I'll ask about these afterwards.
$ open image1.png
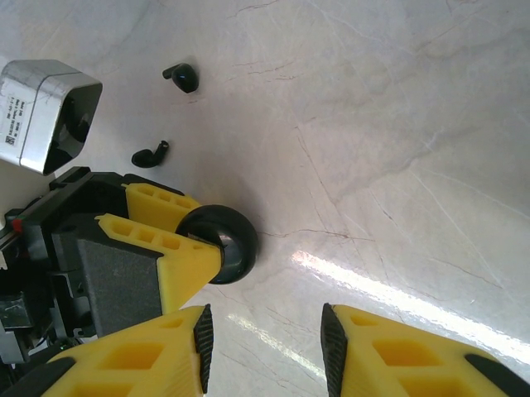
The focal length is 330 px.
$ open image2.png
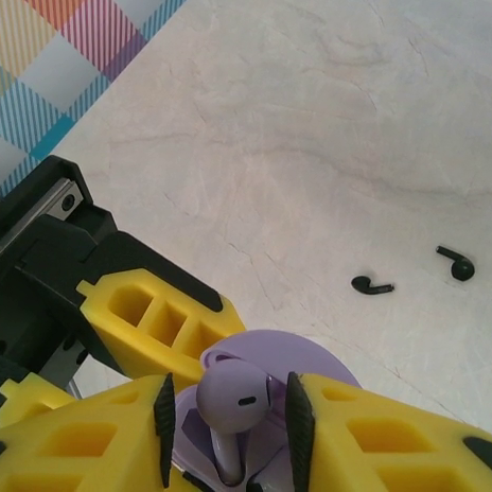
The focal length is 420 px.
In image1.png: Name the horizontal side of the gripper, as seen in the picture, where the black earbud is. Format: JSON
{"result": "left"}
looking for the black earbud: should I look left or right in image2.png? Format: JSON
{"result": "right"}
